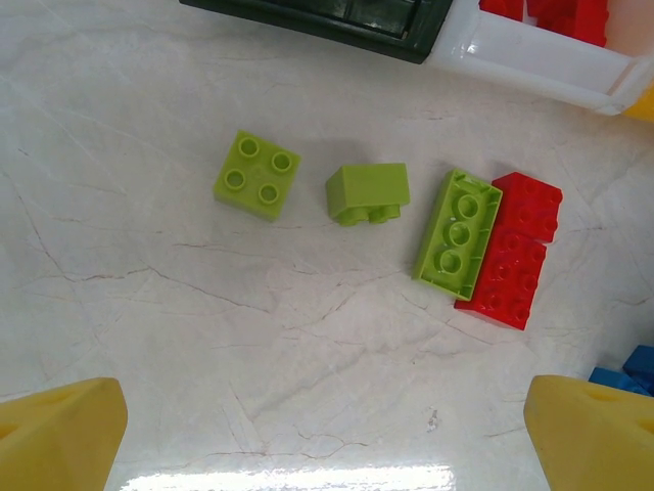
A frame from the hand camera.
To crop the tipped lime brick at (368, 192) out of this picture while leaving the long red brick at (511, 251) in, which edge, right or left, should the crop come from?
left
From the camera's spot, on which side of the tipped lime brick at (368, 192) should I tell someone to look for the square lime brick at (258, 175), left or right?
left
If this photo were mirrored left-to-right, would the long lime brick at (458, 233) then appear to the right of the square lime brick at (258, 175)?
no
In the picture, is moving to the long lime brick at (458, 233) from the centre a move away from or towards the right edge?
towards
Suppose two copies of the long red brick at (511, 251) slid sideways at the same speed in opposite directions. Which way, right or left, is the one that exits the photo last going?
left
